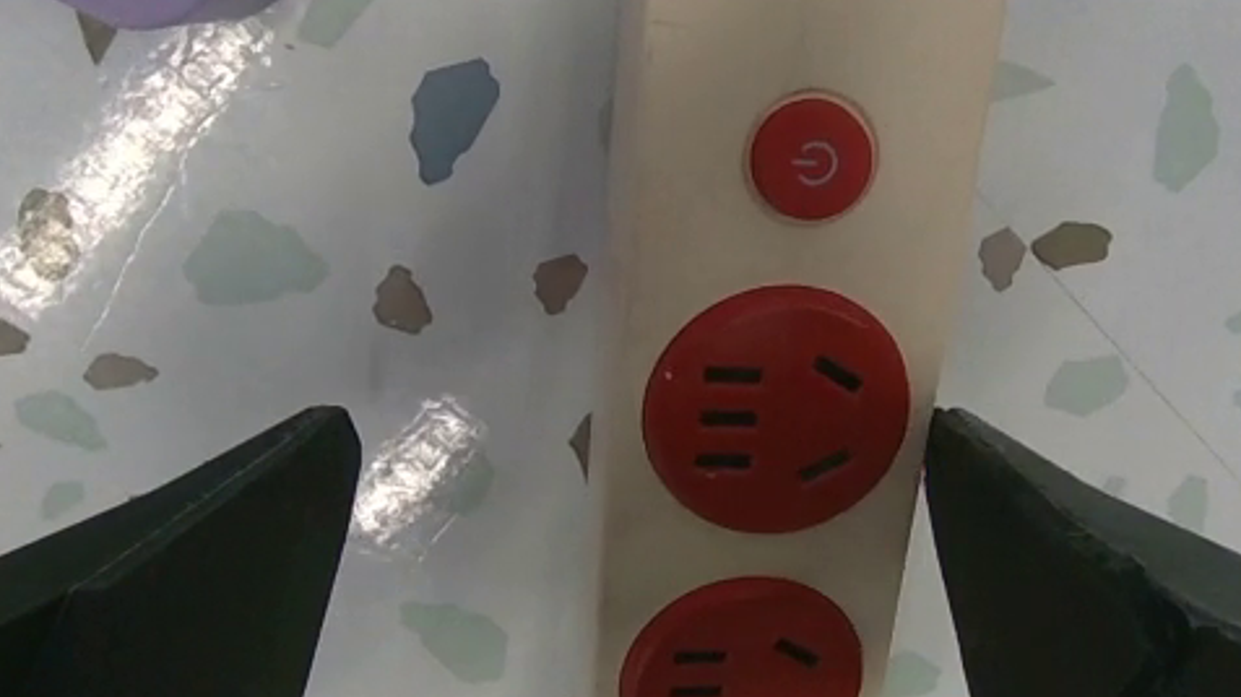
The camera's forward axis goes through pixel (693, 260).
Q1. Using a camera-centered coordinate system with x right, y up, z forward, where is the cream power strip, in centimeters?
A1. [1.2, 2.0, 12.4]

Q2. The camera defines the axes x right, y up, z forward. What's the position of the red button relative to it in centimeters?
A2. [1.5, 1.2, 12.6]

